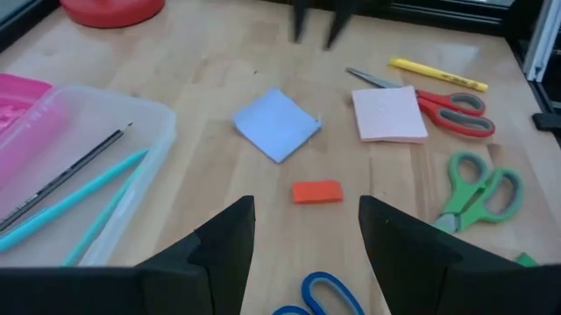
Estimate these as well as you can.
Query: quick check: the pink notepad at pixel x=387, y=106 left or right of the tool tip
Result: Right.
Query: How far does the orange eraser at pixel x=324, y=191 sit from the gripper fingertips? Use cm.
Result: 17.2 centimeters.
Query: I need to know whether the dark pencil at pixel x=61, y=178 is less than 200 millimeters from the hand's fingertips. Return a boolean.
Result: False
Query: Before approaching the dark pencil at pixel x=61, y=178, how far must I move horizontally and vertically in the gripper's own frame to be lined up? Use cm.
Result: Left 21.8 centimeters and down 5.2 centimeters.
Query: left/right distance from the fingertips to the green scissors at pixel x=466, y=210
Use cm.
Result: Right 16.9 centimeters.
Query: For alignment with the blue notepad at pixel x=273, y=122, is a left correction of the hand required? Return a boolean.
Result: True
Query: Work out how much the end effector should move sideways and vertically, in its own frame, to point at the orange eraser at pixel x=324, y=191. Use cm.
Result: Right 3.1 centimeters and down 6.8 centimeters.
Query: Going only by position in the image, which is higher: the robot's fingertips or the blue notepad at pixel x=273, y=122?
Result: The blue notepad at pixel x=273, y=122.
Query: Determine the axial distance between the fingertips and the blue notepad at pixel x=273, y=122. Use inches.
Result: 8.8 inches.
